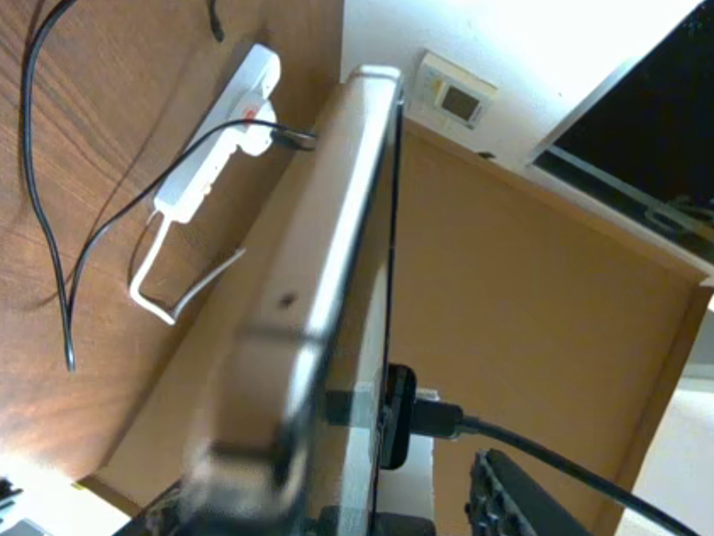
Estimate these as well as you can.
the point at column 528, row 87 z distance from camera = 0.79 m
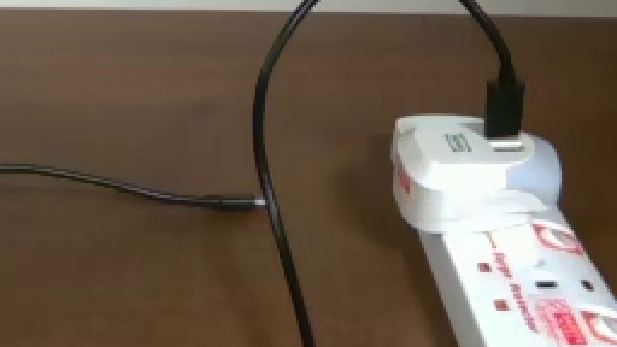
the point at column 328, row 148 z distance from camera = 0.46 m
